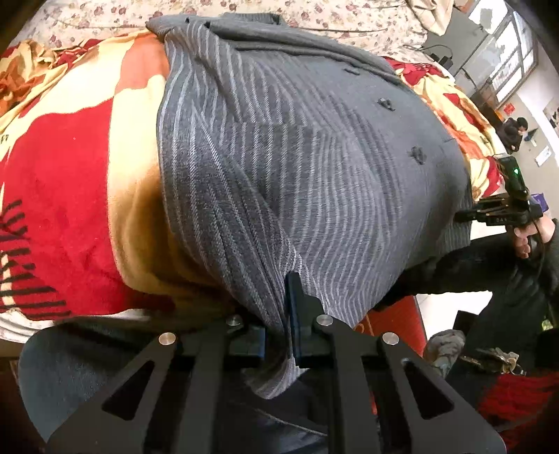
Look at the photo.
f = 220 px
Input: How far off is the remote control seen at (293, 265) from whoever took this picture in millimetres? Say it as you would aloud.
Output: Not in the image.
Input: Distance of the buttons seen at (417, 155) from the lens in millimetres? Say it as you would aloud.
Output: One hundred seventy-two millimetres.
